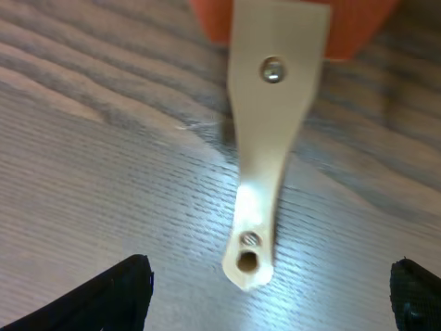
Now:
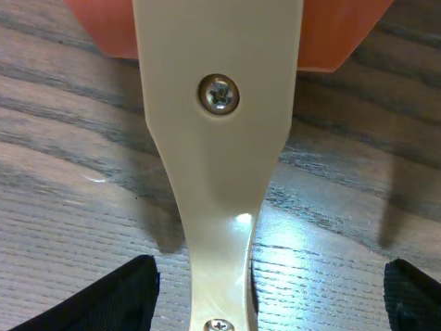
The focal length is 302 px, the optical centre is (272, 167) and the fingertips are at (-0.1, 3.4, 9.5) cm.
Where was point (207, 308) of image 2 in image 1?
[243, 226]
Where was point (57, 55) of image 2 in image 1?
[175, 44]
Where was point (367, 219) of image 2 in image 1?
[362, 173]
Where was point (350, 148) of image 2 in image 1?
[353, 120]
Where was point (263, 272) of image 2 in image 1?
[284, 210]
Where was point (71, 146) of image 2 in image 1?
[169, 103]
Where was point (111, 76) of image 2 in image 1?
[204, 59]
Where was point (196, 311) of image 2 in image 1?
[236, 227]
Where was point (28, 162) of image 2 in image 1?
[138, 112]
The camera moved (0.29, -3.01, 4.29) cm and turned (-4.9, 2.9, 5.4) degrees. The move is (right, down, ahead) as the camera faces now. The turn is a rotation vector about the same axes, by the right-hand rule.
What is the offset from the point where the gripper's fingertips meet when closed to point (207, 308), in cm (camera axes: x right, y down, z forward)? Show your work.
Same point in image 1: (243, 226)
Lens distortion: small
With the camera's turn undone = (243, 226) rotated by (4.9, -2.9, -5.4) degrees = (232, 203)
Parallax in y = 203 - 308 = -105 px
Pixels from centre = 203 - 167 = 36 px
Depth = (focal length * move down - pixels from centre * move ahead) / parallax = (302 * (-3.01) - 36 * 4.29) / (-105) = (-909.02 - 154.44) / (-105) = -1063.46 / (-105) = 10.1 cm
Right of the camera = (x - centre x) * depth / focal length = (207 - 272) * 10.1 / 302 = -2.2 cm
Down from the camera = (y - centre y) * depth / focal length = (308 - 167) * 10.1 / 302 = 4.7 cm
Offset = (right, down, depth) - fingertips = (-2.2, 4.7, 10.1) - (-0.1, 3.4, 9.5) = (-2.1, 1.3, 0.6) cm
Between the fingers? maybe
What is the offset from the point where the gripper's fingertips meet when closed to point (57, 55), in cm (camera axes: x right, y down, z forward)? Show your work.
Same point in image 1: (175, 44)
Lens distortion: small
With the camera's turn undone = (175, 44) rotated by (4.9, -2.9, -5.4) degrees = (141, 21)
Parallax in x = 141 - 57 = 84 px
Pixels from centre = 141 - 272 = -131 px
Depth = (focal length * move right - pixels from centre * move ahead) / parallax = (302 * 0.29 - (-131) * 4.29) / 84 = (87.58 - (-561.99)) / 84 = 649.57 / 84 = 7.7 cm
Right of the camera = (x - centre x) * depth / focal length = (57 - 272) * 7.7 / 302 = -5.5 cm
Down from the camera = (y - centre y) * depth / focal length = (55 - 167) * 7.7 / 302 = -2.9 cm
Offset = (right, down, depth) - fingertips = (-5.5, -2.9, 7.7) - (-0.1, 3.4, 9.5) = (-5.4, -6.3, -1.8) cm
Between the fingers? no
